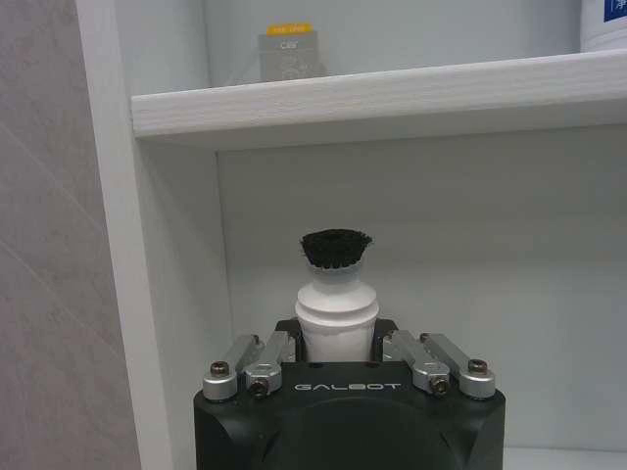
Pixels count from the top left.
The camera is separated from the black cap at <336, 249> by 18cm.
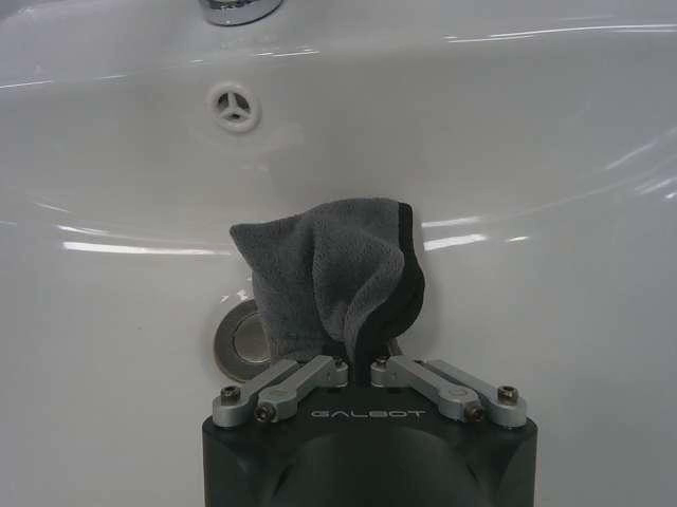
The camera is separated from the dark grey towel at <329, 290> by 19cm.
